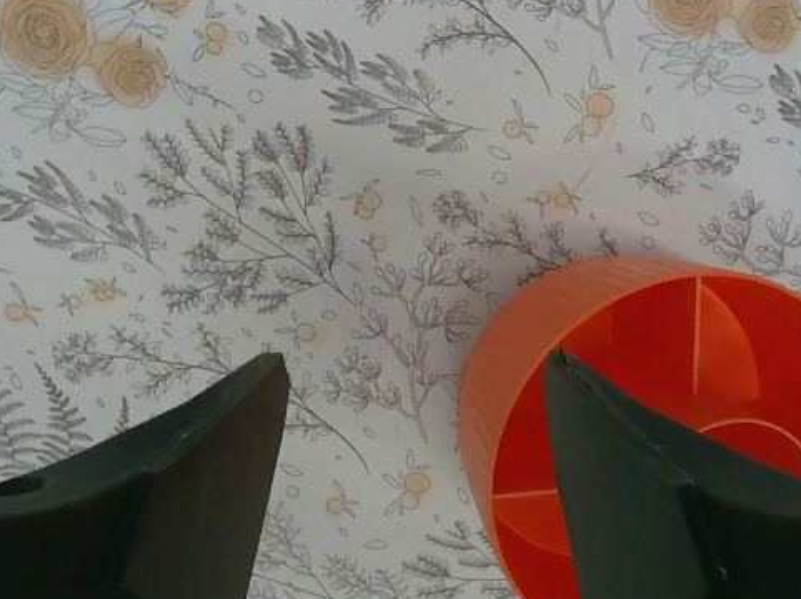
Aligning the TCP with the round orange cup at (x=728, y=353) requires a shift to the right.
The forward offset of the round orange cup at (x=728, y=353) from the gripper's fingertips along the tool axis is 88 mm.
